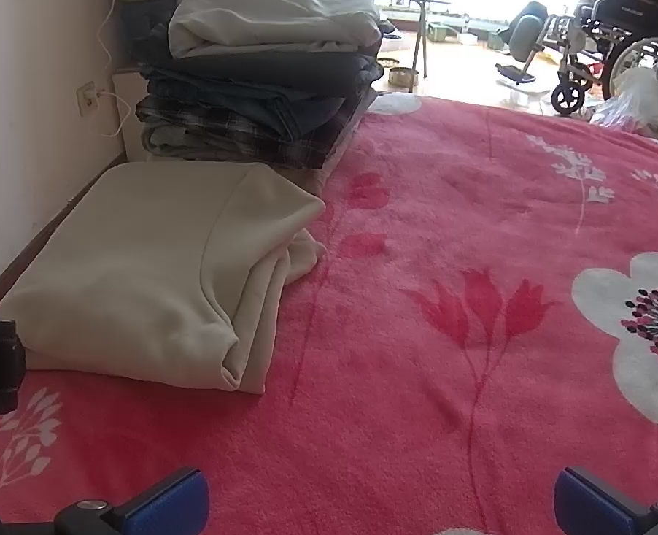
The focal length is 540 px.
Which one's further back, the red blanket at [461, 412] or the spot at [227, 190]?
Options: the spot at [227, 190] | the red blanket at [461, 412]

the spot at [227, 190]

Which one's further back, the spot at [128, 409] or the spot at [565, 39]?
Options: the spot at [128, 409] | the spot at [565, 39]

the spot at [565, 39]

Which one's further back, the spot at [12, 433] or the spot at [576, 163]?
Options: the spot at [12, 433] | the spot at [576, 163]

the spot at [576, 163]

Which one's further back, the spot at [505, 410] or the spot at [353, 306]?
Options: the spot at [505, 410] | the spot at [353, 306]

the spot at [353, 306]

